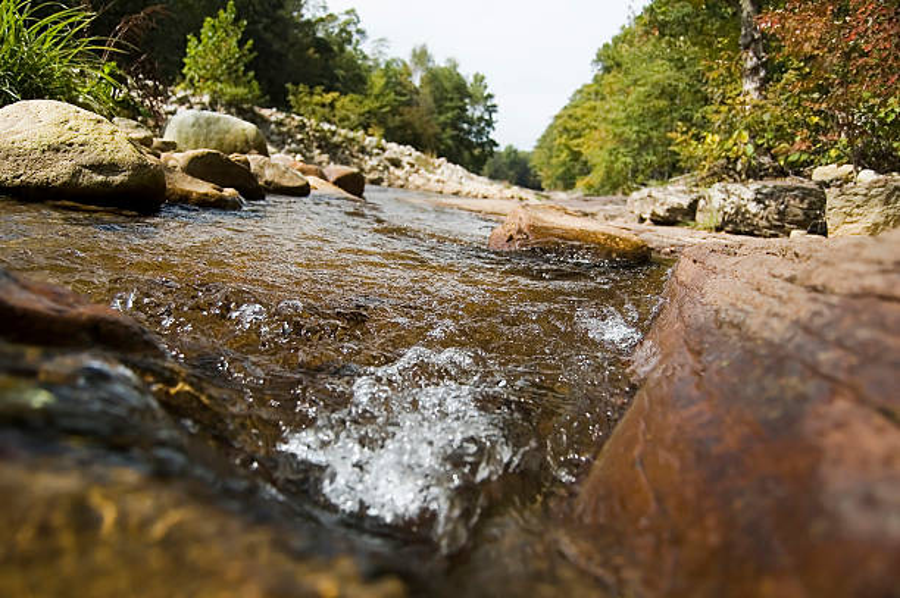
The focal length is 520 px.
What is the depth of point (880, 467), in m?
0.99
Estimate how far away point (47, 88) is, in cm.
344.9
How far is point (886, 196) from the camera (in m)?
3.57
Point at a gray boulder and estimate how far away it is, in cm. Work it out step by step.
Position in the image: (762, 207)
Opposite edges: (697, 209), (824, 206)
Span in pixels = sqrt((824 - 697)^2 + (209 - 206)^2) = 127 px
True span ≈ 105.0 cm
Distance from the camera = focal length * true span / span in pixels = 520 * 105.0 / 127 = 429.9 cm
